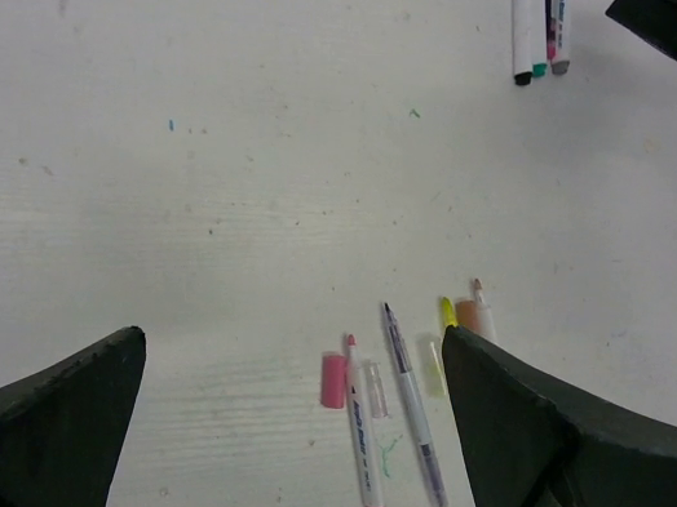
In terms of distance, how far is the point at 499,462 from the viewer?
0.353 ft

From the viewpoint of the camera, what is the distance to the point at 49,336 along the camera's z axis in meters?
0.251

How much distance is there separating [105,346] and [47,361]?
0.159 meters

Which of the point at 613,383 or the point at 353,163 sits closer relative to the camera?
the point at 353,163

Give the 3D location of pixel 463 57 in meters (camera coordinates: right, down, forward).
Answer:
(0.089, -0.140, 0.359)

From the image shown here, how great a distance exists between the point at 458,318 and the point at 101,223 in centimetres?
22.7

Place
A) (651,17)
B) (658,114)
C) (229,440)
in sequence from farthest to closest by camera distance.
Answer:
(658,114) → (651,17) → (229,440)

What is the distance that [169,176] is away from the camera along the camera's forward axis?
279 mm

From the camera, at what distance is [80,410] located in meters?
0.105

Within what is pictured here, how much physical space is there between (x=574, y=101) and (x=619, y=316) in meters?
0.174

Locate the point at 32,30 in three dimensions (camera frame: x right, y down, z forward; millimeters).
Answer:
(-160, -117, 257)

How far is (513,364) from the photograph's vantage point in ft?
0.370

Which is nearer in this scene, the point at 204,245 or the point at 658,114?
the point at 204,245

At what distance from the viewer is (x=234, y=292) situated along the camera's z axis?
28.8 centimetres

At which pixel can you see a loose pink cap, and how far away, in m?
[332, 378], 0.305 m

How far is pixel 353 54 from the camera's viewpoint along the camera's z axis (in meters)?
0.327

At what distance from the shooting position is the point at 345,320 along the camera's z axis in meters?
0.312

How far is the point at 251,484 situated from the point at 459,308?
170 mm
